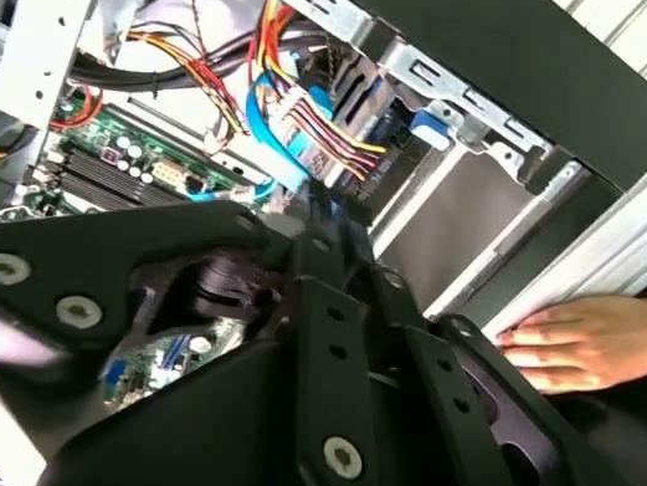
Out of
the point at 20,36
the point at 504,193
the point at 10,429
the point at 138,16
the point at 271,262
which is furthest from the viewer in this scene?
the point at 138,16

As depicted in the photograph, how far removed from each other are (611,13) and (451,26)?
0.24 metres

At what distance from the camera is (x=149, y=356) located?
457mm

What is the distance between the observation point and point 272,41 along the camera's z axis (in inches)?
8.10

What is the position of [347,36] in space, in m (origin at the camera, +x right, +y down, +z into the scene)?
(0.008, -0.074, 0.177)

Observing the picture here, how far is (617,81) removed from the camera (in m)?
0.19

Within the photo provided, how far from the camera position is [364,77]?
0.26 metres

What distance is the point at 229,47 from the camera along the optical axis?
0.28 m

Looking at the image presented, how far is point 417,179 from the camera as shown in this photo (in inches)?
9.04

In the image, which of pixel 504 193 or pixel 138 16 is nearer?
pixel 504 193

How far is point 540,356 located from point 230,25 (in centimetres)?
38.3

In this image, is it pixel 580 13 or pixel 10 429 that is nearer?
pixel 10 429

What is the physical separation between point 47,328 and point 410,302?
0.283 feet

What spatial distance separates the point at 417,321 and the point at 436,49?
108mm

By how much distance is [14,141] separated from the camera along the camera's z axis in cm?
32.9

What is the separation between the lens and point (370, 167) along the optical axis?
0.22 metres

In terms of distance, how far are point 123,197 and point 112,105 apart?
67 millimetres

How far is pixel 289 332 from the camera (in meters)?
0.09

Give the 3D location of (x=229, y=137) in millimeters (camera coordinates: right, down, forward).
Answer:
(-67, -75, 346)

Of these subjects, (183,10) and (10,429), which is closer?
(10,429)

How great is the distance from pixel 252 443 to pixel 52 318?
3.2 centimetres

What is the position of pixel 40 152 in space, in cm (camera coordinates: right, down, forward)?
(-20.4, -6.6, 34.4)

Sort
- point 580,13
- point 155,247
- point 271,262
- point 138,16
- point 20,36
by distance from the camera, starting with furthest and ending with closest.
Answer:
point 580,13, point 138,16, point 20,36, point 271,262, point 155,247
